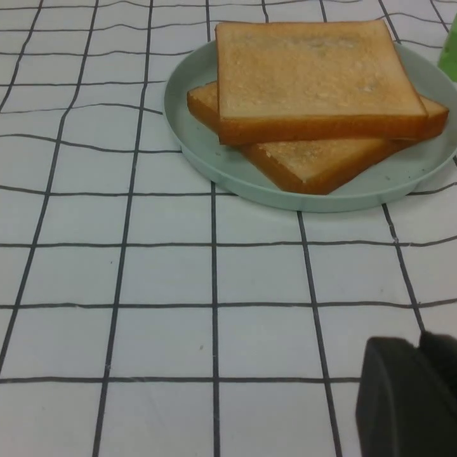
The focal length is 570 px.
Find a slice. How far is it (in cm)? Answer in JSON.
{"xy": [313, 81], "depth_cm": 34.3}
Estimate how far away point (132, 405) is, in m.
0.243
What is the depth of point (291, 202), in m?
0.314
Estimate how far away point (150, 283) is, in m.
0.287
